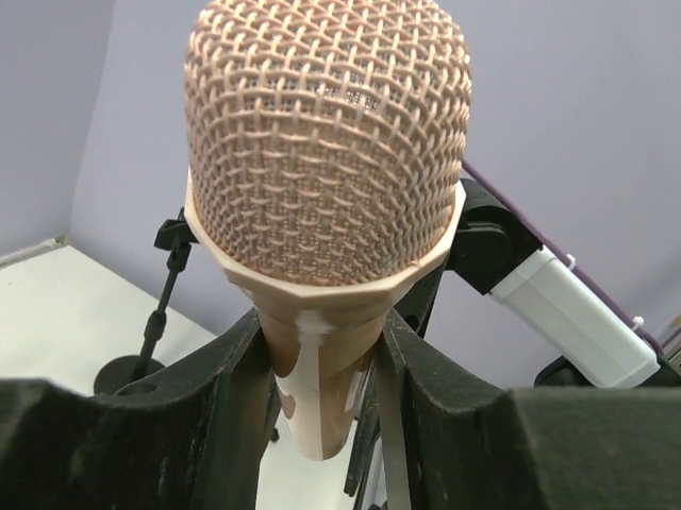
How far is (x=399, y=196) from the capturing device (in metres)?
0.069

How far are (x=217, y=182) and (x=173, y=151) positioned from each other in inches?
29.78

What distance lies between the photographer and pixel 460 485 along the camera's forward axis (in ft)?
0.173

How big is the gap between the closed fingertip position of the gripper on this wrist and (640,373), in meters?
0.341

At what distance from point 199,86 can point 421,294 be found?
0.542 ft

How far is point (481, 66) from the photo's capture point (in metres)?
0.586

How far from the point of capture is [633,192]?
605 mm

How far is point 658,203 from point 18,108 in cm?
95.6

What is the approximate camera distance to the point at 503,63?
0.579 m

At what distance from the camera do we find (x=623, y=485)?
29 mm

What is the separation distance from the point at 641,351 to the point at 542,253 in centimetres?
14.6

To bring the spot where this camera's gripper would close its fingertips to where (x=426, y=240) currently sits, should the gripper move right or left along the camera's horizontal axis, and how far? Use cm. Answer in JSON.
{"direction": "right", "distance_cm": 2.2}

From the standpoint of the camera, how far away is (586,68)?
0.562 metres

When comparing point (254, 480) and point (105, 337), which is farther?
point (105, 337)

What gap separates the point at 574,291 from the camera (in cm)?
32.3

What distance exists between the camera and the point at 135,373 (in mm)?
613

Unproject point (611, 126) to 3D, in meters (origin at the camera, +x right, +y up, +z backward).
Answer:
(0.378, 0.188, -0.581)

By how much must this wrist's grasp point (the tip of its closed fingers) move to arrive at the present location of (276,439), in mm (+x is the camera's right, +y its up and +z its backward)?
(-102, -271, -520)

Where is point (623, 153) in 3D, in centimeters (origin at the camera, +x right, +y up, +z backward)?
(40.0, 15.3, -58.9)

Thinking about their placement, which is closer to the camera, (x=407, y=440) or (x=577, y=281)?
(x=407, y=440)

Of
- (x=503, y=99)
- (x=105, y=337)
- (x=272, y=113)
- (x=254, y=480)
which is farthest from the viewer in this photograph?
(x=105, y=337)

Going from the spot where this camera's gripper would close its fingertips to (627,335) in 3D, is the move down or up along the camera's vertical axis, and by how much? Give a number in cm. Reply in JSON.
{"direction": "down", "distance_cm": 4.4}

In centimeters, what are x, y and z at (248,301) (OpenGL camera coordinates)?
(-18.6, -8.1, -81.9)

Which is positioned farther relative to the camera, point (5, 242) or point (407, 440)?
point (5, 242)

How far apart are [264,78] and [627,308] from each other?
774mm

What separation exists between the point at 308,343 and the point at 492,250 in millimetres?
215

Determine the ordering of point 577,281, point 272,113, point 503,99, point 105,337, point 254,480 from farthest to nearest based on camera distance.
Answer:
1. point 105,337
2. point 503,99
3. point 577,281
4. point 254,480
5. point 272,113
